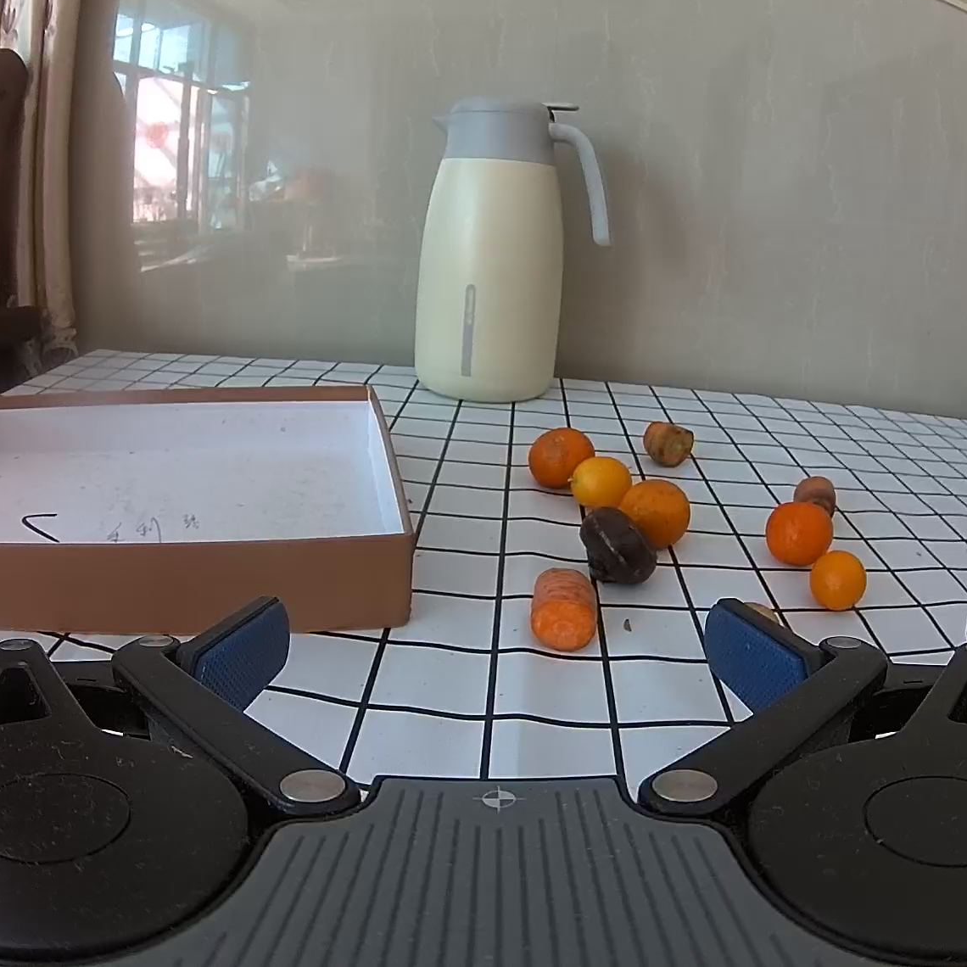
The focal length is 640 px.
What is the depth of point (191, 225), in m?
0.653
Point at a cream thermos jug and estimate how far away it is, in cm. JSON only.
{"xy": [492, 255], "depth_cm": 51.8}
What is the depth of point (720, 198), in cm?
61.6
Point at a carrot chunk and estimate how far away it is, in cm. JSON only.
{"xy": [564, 609], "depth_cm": 25.5}
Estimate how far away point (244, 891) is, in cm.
4.3
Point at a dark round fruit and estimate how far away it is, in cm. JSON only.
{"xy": [617, 535], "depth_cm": 29.7}
